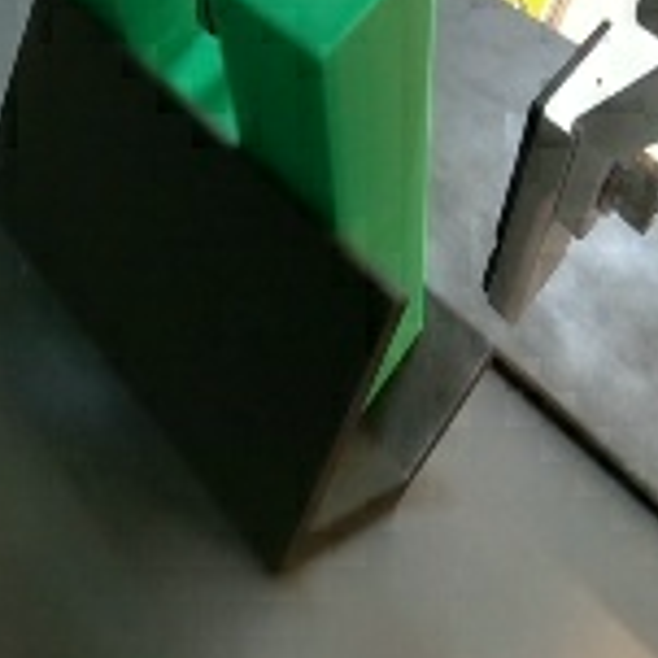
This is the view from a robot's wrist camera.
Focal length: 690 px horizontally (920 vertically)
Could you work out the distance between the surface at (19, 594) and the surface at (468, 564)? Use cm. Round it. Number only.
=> 12
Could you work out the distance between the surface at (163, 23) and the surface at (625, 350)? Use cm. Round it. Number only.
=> 27
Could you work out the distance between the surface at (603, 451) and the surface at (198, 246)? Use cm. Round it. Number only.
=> 25
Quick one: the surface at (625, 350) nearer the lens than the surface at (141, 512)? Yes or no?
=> No
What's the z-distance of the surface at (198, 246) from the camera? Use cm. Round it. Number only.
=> 14
